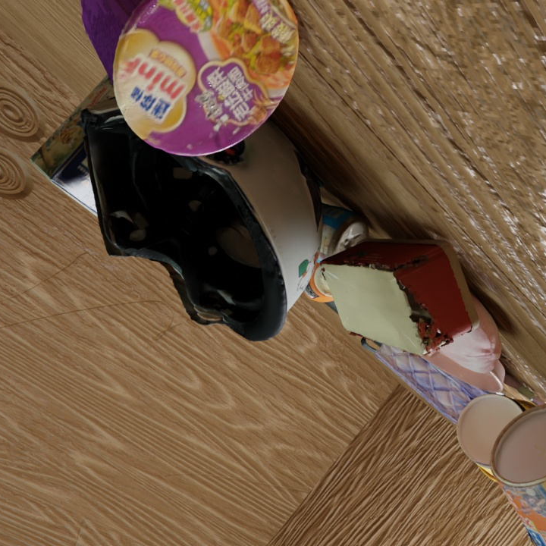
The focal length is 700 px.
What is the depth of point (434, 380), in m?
1.03
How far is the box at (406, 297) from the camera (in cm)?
63.8
